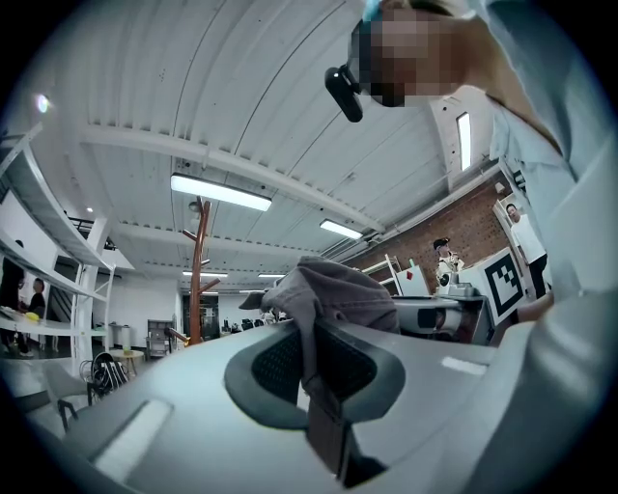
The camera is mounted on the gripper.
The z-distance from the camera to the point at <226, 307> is 544.5 centimetres.
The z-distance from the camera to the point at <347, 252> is 434.7 centimetres.
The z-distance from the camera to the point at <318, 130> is 139.3 centimetres.
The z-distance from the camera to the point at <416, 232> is 328.0 centimetres.
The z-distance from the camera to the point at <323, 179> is 209.7 centimetres.
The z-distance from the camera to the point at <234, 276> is 491.4 centimetres.
